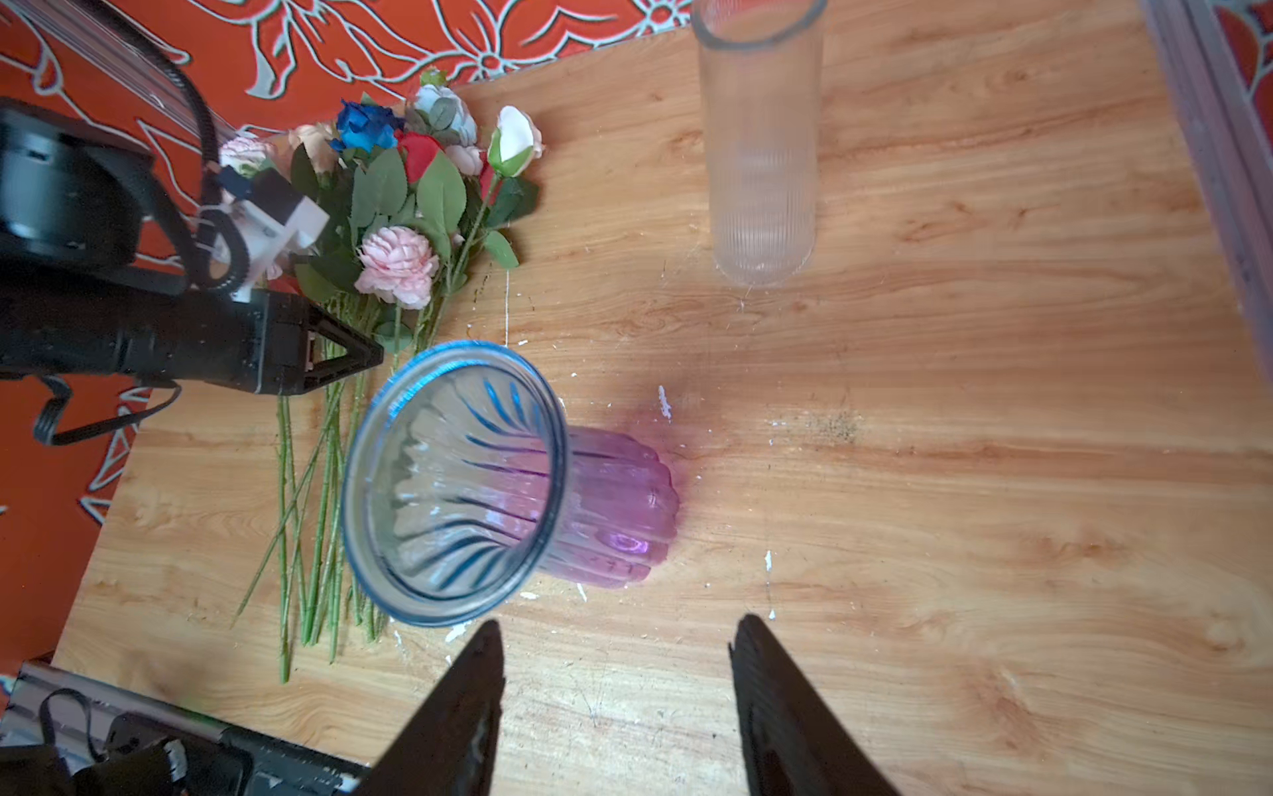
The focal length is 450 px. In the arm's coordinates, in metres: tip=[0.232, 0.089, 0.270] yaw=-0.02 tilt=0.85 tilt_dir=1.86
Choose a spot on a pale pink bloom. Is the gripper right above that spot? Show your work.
Pale pink bloom: pixel (400, 261)
Spot straight below the gripper: (733, 570)
Offset right in the image ≈ -0.262 m
Offset up in the image ≈ 0.245 m
Image right, in the arm's axes = (cos(yaw), sin(yaw)) = (cos(-0.02), sin(-0.02)) = (1.000, -0.020)
Image up, in the arm's axes = (-sin(yaw), cos(yaw)) = (0.020, 1.000)
Move = offset right · image right + offset up · image up = -0.262 · (1.000, -0.020) + 0.245 · (0.020, 1.000) = (-0.257, 0.250) m
Goal = tip + move = (0.232, 0.089) + (-0.257, 0.250) = (-0.025, 0.339) m
Length of the move = √((-0.257)² + 0.250²) = 0.359 m
Lined up (within 0.02 m)? 0.359 ≥ 0.02, so no
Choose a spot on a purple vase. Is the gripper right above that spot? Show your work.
Purple vase: pixel (475, 499)
Spot straight below the gripper: (733, 570)
Offset right in the image ≈ -0.102 m
Offset up in the image ≈ 0.037 m
Image right, in the arm's axes = (cos(yaw), sin(yaw)) = (cos(-0.02), sin(-0.02)) = (1.000, -0.020)
Image up, in the arm's axes = (-sin(yaw), cos(yaw)) = (0.020, 1.000)
Move = offset right · image right + offset up · image up = -0.102 · (1.000, -0.020) + 0.037 · (0.020, 1.000) = (-0.101, 0.039) m
Goal = tip + move = (0.232, 0.089) + (-0.101, 0.039) = (0.131, 0.128) m
Length of the move = √((-0.101)² + 0.039²) = 0.108 m
Lined up (within 0.02 m)? 0.108 ≥ 0.02, so no
